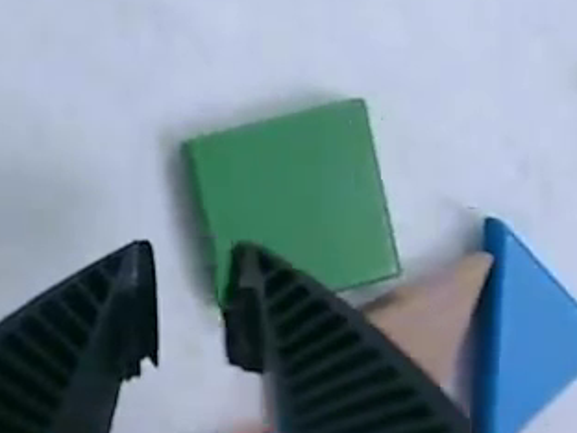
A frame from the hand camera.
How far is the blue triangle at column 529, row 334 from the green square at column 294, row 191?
about 57 mm
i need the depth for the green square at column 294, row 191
about 169 mm
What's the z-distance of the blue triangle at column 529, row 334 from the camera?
about 184 mm
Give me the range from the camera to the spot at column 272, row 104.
about 175 mm
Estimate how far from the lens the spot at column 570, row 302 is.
about 186 mm
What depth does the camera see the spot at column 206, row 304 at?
about 177 mm
